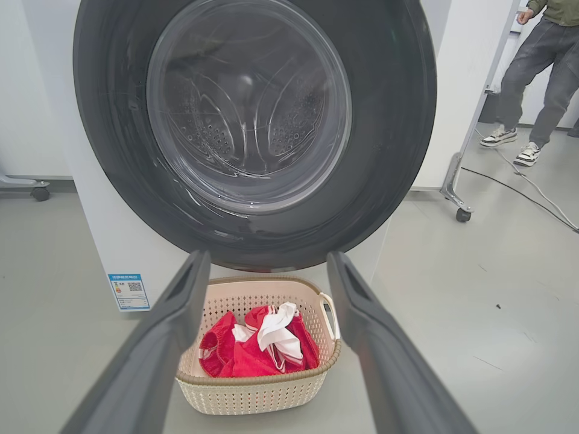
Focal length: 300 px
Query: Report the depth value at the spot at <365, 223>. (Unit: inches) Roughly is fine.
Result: about 17 inches
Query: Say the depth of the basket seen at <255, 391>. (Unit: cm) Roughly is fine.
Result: about 42 centimeters
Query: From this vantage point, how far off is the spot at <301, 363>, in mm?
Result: about 509 millimeters
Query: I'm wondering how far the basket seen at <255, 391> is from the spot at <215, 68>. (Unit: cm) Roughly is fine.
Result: about 48 centimeters
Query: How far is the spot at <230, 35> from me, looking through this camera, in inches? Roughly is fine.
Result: about 16 inches
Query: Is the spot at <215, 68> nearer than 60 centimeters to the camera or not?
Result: yep
